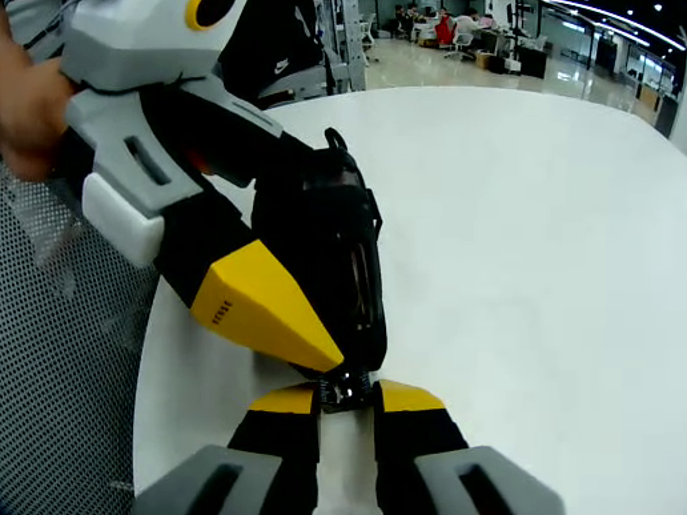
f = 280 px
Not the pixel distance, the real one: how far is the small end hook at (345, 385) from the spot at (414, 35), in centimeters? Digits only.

580.7

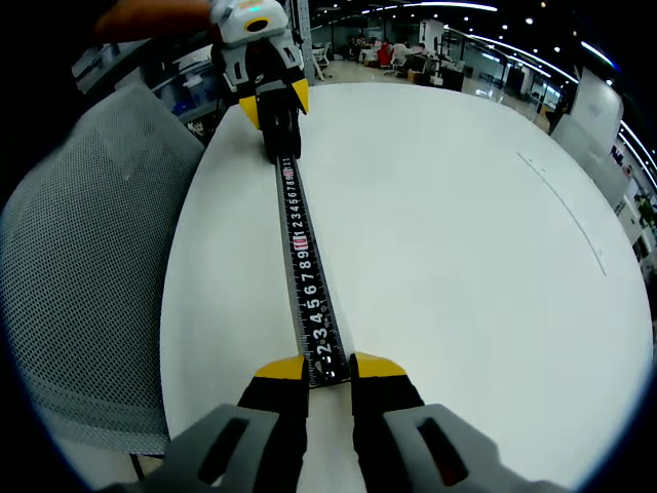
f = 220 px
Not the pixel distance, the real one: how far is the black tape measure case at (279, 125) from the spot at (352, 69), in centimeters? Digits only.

510.9

